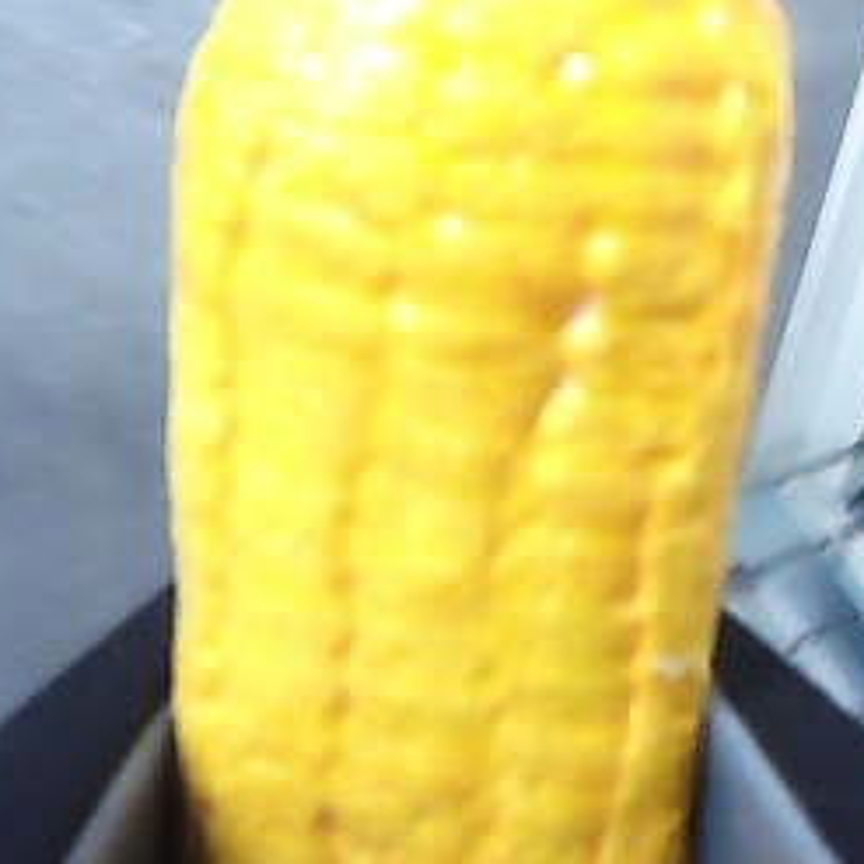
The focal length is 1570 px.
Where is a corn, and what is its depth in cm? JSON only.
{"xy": [480, 166], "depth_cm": 8.4}
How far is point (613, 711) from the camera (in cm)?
9.4
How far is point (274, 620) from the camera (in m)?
0.093
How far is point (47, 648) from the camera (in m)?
0.453
